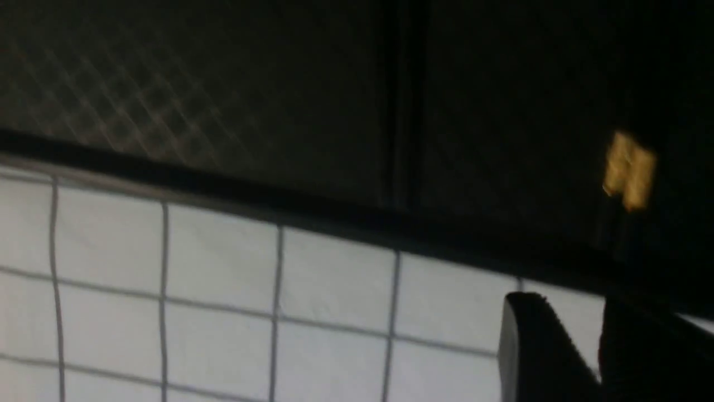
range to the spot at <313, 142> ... 19 centimeters
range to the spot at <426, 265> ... 20 centimeters
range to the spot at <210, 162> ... 20 centimeters
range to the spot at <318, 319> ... 21 centimeters
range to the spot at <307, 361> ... 22 centimeters
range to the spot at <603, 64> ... 17 centimeters
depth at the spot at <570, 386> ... 8 centimeters
